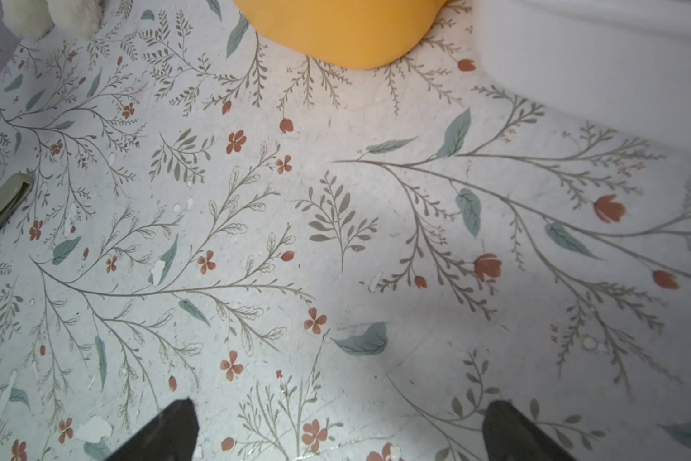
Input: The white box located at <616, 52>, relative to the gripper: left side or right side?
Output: right
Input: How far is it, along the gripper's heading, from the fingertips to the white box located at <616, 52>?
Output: around 51 mm
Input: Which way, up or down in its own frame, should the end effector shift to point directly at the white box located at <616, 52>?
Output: up
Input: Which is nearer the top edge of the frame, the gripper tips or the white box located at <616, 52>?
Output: the white box located at <616, 52>
